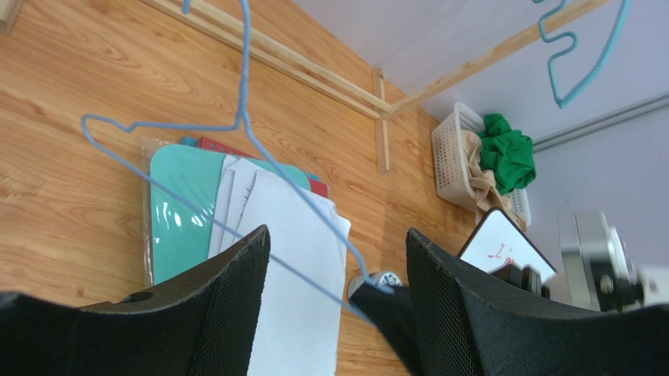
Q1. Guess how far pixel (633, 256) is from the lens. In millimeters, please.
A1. The depth is 750 mm.

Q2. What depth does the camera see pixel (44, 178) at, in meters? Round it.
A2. Depth: 0.34 m.

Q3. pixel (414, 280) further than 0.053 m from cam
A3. yes

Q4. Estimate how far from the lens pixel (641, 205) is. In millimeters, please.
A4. It's roughly 773 mm from the lens.

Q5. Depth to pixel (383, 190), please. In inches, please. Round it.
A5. 28 in from the camera.

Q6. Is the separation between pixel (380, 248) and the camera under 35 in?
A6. yes

